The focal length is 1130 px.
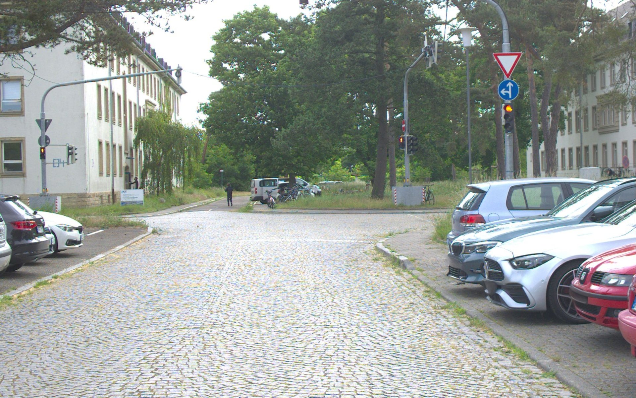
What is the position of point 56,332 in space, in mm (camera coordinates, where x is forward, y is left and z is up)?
(11646, 2664, -1402)

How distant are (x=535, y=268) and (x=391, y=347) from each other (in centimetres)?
240

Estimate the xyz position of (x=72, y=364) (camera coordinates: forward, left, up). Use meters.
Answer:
(9.46, 2.03, -1.40)

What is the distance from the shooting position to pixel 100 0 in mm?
34167

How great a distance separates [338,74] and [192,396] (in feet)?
173

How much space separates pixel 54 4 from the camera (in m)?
33.9

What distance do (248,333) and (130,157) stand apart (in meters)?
68.2

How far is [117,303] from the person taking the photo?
563 inches

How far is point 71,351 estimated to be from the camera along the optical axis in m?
10.2

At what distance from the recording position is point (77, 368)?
9.31 m

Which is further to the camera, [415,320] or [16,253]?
[16,253]

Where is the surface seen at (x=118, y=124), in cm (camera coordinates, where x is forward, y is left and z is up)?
(7351, 1281, 452)

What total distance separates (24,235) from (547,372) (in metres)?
11.6

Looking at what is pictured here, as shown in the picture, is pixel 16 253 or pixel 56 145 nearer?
pixel 16 253

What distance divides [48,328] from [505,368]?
5.09 meters

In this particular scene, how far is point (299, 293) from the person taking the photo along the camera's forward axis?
1524 cm

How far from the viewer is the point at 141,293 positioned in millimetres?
15547

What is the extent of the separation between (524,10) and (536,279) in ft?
133

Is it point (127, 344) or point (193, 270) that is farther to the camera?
point (193, 270)

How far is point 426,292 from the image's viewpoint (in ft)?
52.0

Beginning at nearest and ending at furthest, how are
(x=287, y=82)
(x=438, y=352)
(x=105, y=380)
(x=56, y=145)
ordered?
(x=105, y=380)
(x=438, y=352)
(x=56, y=145)
(x=287, y=82)

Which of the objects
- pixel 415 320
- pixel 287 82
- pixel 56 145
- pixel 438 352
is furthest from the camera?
pixel 287 82

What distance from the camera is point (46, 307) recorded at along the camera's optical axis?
47.1 ft
